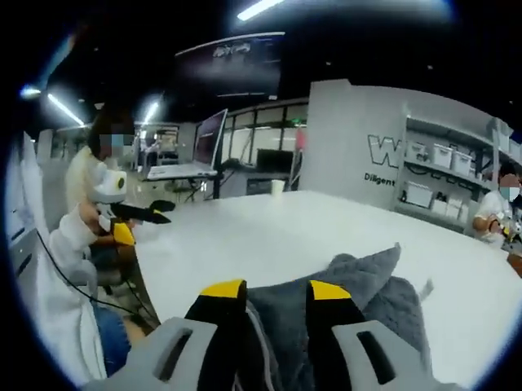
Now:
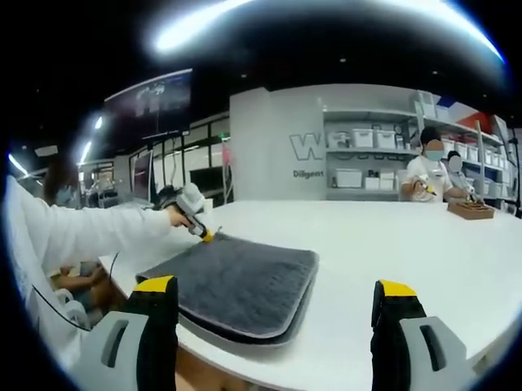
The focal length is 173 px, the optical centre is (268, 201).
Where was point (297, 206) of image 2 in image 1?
[375, 213]
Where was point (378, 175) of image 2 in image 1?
[445, 200]
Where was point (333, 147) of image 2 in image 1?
[411, 158]
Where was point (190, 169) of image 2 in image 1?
[258, 147]
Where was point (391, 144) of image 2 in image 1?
[466, 170]
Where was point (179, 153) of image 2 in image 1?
[250, 130]
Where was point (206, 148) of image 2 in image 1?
[279, 131]
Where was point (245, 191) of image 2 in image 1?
[312, 182]
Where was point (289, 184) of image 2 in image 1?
[358, 186]
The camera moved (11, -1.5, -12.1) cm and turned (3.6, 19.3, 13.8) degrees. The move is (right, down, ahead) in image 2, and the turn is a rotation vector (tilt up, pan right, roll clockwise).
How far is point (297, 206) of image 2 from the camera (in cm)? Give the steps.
Match in image 1: (375, 213)
Lens distortion: too large to triangulate
Depth by eye ≈ 107.3 cm
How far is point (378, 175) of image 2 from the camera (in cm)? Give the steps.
Match in image 1: (445, 200)
Lens distortion: too large to triangulate
Depth by eye ≈ 225.6 cm
